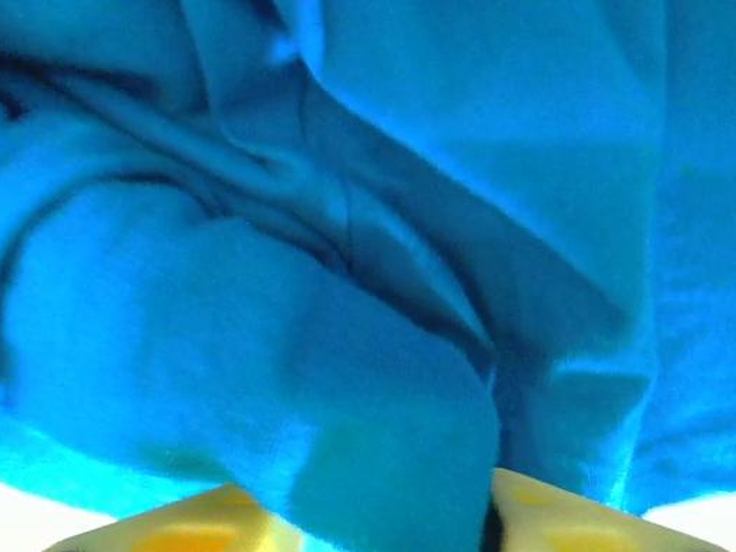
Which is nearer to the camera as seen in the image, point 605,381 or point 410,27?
point 410,27

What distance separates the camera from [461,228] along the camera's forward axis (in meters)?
0.094

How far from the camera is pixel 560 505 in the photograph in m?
0.074

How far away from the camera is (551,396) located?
0.335 ft

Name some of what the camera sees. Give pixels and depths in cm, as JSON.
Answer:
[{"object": "teal-blue t-shirt", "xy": [284, 353], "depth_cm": 7.1}]

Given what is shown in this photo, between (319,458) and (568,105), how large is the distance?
6.1 cm

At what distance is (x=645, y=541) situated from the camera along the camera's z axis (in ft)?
0.212

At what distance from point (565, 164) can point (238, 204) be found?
5.2 centimetres

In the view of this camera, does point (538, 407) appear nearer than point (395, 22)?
No

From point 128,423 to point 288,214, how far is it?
0.130 ft

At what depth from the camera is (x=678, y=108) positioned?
83 millimetres

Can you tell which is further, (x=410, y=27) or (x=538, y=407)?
(x=538, y=407)

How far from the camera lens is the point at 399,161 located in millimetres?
90

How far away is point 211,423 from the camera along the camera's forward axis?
0.071 m

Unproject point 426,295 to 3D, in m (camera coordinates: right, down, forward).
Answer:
(0.010, 0.003, 0.094)

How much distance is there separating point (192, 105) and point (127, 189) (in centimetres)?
1.7

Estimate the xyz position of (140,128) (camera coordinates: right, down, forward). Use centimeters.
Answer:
(-3.6, -2.3, 8.9)

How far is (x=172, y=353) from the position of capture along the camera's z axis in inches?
2.89
